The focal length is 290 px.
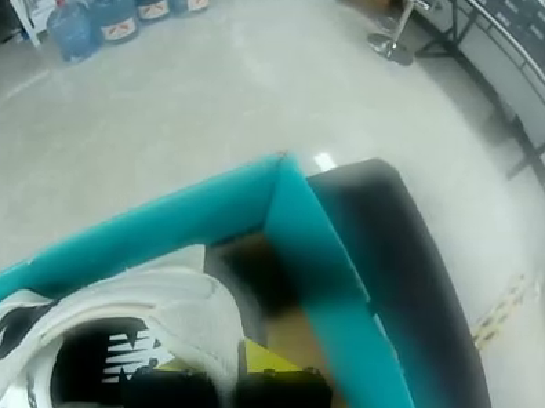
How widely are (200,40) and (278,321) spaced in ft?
5.923

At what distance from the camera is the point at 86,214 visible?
1.087 metres

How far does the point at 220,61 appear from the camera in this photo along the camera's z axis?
153.7 centimetres

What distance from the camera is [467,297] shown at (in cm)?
120.1

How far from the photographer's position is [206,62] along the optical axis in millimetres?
1520

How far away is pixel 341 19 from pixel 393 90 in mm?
800

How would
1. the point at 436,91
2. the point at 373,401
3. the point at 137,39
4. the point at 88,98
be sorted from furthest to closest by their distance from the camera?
the point at 436,91 > the point at 137,39 > the point at 88,98 > the point at 373,401

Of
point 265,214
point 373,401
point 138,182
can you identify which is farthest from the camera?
point 138,182

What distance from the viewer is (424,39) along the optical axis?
82.93 inches

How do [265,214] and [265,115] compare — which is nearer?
[265,214]

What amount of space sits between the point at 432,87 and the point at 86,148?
2242 millimetres

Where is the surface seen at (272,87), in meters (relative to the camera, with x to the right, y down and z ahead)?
(0.014, -0.634, 1.501)

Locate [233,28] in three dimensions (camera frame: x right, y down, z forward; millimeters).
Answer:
(-215, -1190, 1695)

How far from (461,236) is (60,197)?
2024mm

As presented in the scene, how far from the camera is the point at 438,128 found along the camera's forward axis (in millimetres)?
1609

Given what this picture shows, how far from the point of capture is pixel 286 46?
1.676 meters

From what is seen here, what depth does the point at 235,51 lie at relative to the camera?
158.9 cm

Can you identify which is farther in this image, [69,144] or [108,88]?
[108,88]

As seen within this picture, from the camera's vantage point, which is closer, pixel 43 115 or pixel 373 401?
pixel 373 401

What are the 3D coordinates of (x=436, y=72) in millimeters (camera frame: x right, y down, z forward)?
(1339, -1073, 1899)

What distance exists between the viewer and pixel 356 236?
1.195ft

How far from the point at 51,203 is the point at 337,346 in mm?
1371

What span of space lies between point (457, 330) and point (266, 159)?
0.373 meters
